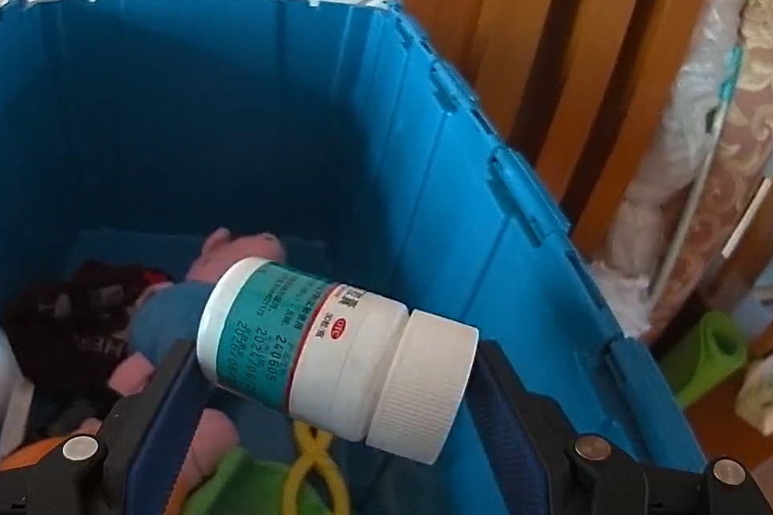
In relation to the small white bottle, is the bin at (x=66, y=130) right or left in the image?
left
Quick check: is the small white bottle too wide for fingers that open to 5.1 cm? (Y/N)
N
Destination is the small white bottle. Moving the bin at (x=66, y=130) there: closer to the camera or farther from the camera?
closer
